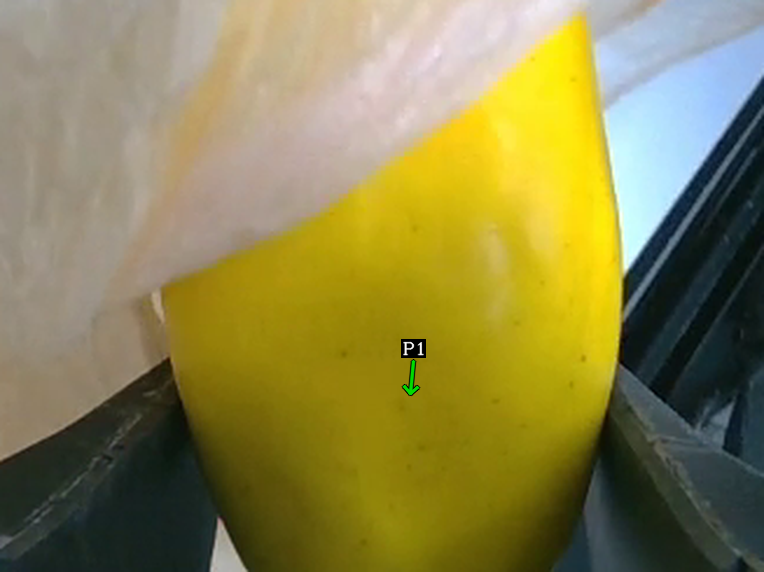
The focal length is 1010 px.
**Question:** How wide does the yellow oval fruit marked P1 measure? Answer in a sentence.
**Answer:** Side to side, the width of the yellow oval fruit marked P1 is about 5.8 cm.

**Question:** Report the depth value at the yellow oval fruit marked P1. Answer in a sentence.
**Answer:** Looking through the camera, the yellow oval fruit marked P1 is about 11.1 cm away.

